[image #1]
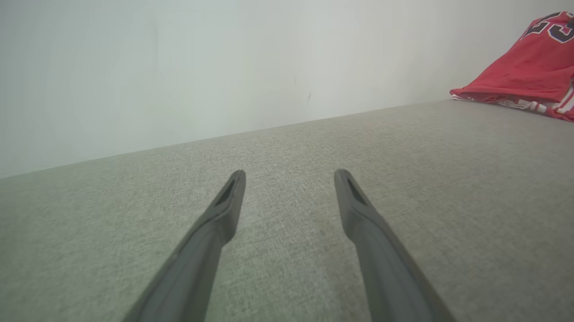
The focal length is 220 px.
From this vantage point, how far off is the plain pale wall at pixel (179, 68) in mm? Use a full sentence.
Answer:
The plain pale wall at pixel (179, 68) lies at roughly 375 mm from the camera.
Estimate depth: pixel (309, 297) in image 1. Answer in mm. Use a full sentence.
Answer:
Measured from the camera, pixel (309, 297) in image 1 is 92 mm away.
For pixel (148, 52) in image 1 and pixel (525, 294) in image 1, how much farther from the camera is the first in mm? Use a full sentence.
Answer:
The depth of pixel (148, 52) in image 1 minus the depth of pixel (525, 294) in image 1 comes out to 260 mm.
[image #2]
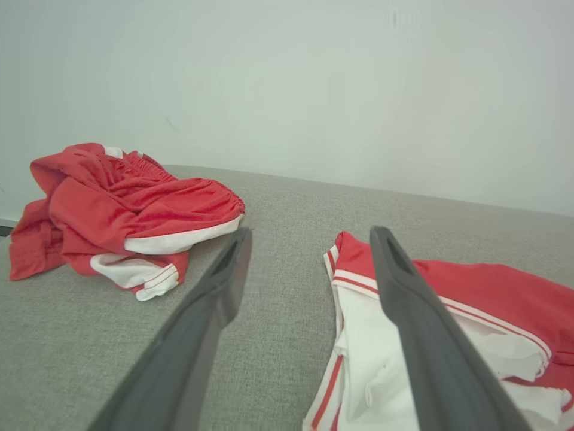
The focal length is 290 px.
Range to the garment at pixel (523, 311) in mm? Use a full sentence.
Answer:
Along the camera's viewing axis, the garment at pixel (523, 311) is 212 mm out.
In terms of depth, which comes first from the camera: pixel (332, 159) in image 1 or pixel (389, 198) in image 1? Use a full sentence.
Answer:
Weighing pixel (332, 159) in image 1 against pixel (389, 198) in image 1 for camera distance, the nearer is pixel (389, 198) in image 1.
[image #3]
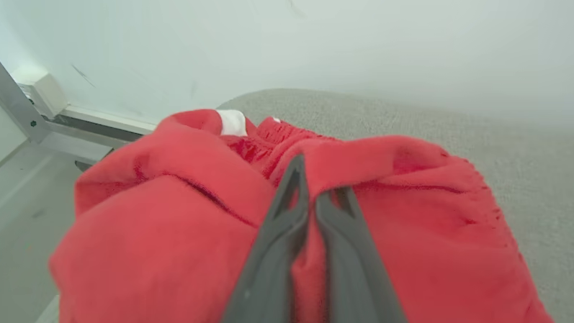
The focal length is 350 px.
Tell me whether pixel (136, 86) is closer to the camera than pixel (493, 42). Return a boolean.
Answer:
False
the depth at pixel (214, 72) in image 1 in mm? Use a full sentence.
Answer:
Seen from the camera, pixel (214, 72) in image 1 lies at a depth of 399 mm.
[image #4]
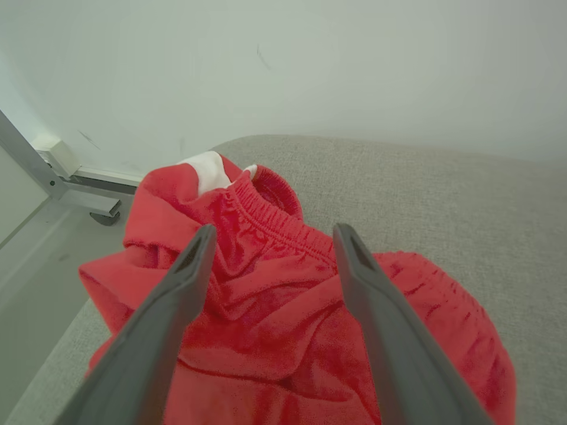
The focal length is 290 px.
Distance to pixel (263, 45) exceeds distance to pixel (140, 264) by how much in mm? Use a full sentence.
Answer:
The depth of pixel (263, 45) exceeds that of pixel (140, 264) by 236 mm.
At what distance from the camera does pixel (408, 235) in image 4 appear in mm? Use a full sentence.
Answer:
The z-distance from the camera to pixel (408, 235) in image 4 is 229 mm.
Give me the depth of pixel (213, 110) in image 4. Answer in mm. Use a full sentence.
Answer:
Along the camera's viewing axis, pixel (213, 110) in image 4 is 480 mm out.
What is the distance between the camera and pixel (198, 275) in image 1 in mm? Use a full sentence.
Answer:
The distance between the lens and pixel (198, 275) in image 1 is 63 mm.
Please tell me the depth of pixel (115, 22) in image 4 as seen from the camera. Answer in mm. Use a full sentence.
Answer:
The picture puts pixel (115, 22) in image 4 at a depth of 424 mm.
